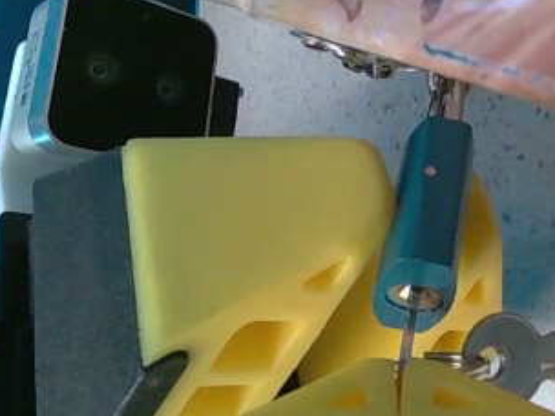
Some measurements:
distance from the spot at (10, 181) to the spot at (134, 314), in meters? Estimated: 0.097 meters.
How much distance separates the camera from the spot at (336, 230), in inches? 3.9 inches from the camera.
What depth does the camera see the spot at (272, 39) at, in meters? 0.437 meters, roughly.
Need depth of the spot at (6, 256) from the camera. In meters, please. Maybe 0.151 meters.
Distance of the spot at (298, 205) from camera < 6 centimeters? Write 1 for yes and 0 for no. 0
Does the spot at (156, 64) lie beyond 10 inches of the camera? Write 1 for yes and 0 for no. 0
